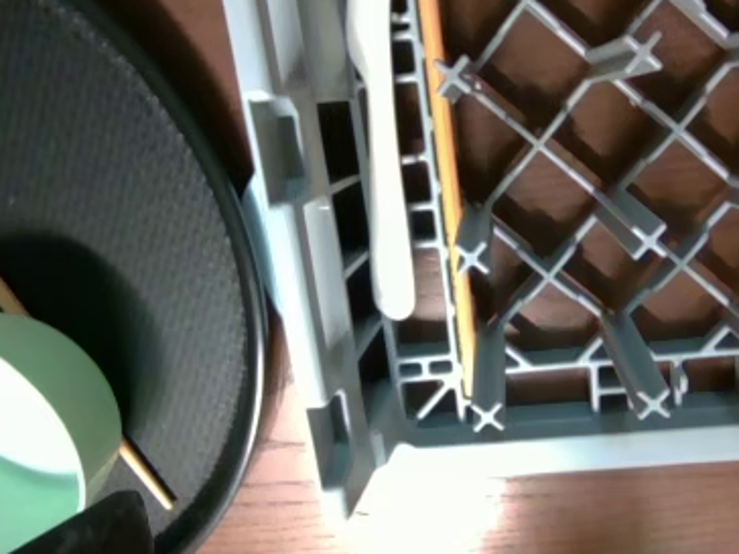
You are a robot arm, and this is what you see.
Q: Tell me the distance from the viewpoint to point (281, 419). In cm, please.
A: 33.3
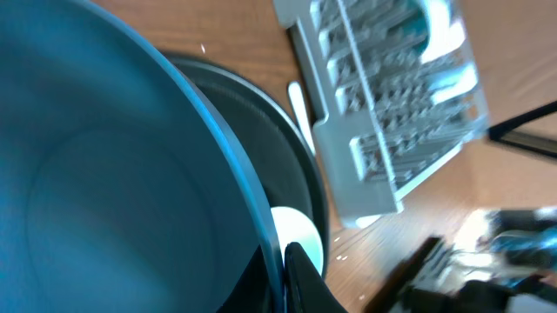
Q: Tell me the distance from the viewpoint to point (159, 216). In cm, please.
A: 12.0
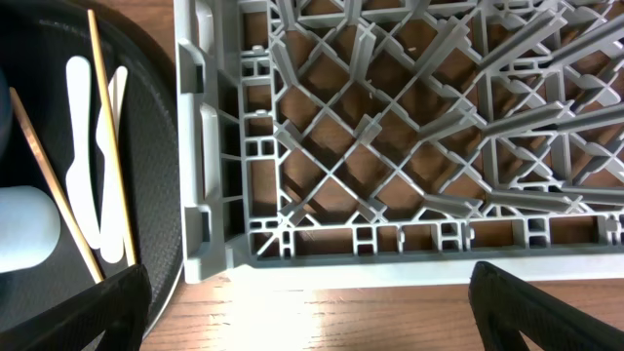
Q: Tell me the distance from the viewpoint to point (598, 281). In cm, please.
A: 25.8
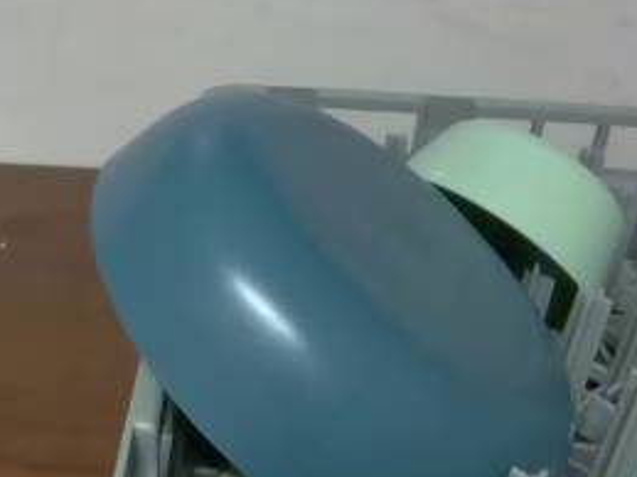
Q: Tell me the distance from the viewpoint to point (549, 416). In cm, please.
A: 26.6
